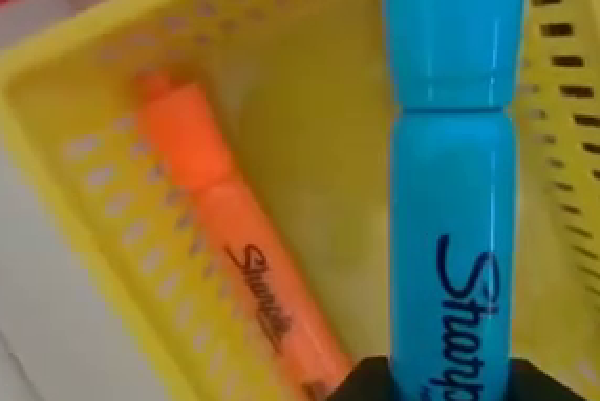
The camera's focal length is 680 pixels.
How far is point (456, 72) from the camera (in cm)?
8.2
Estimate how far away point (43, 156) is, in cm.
12.5
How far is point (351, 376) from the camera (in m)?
0.098
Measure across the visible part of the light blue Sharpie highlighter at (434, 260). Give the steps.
Physical span ~ 1.6 cm
Endpoints: (391, 260), (512, 260)
Span in the image = 512 - 391 = 121 px
